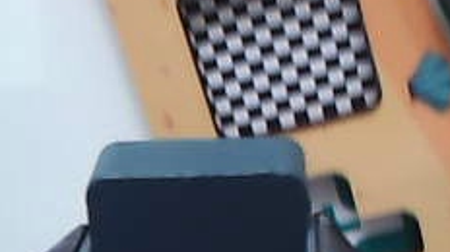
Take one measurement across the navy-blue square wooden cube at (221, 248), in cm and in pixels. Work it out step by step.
Physical span ≈ 2.8 cm
Endpoints: (92, 250), (306, 247)
Span in the image = sqrt((306 - 92)^2 + (250 - 247)^2) = 214 px
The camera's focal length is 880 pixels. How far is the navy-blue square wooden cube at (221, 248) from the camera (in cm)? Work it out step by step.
Distance = focal length * physical span / span in the image = 880 * 2.8 / 214 = 11.5 cm
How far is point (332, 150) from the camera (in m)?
0.18
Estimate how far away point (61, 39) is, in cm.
17.6
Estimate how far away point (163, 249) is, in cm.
11.3
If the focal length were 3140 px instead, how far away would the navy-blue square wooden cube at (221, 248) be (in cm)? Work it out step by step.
Distance = focal length * physical span / span in the image = 3140 * 2.8 / 214 = 41.1 cm
